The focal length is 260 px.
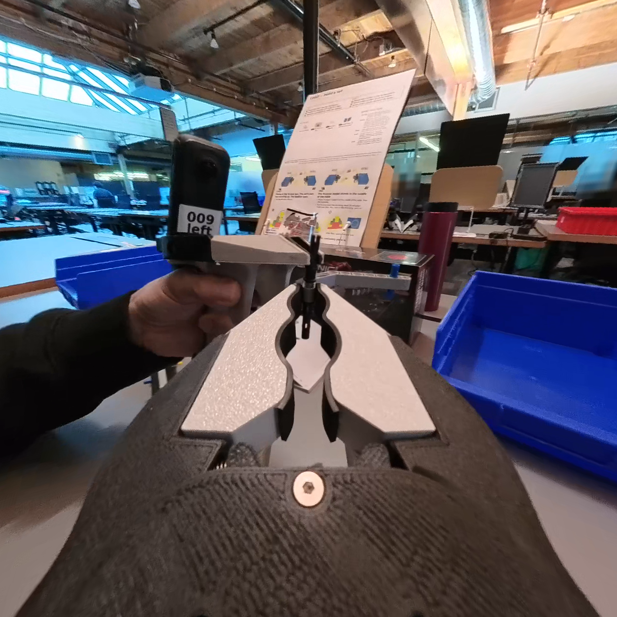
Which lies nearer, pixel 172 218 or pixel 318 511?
pixel 318 511

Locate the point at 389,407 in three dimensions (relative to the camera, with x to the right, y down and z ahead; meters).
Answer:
(0.022, 0.026, 0.069)

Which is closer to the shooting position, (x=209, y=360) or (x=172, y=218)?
(x=209, y=360)

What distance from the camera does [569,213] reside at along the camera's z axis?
129.4cm

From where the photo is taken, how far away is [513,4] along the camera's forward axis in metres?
3.487

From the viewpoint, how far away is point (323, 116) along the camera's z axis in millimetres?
642

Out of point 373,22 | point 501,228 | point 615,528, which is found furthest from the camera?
point 373,22

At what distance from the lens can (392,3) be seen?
2.268 meters

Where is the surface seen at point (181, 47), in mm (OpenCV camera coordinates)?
(-2272, -4650, 4616)

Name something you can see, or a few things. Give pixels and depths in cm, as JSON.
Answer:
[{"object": "counter", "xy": [564, 521], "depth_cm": 19.7}]

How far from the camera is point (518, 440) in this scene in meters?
0.250

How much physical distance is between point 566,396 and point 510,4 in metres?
5.810

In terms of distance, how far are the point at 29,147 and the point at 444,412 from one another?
7.441 meters

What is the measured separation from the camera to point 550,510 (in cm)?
20.3

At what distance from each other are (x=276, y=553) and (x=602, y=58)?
7.997 m

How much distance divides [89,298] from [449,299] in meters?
0.761

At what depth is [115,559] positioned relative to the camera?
1.62 inches

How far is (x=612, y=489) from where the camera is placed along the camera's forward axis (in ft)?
0.712
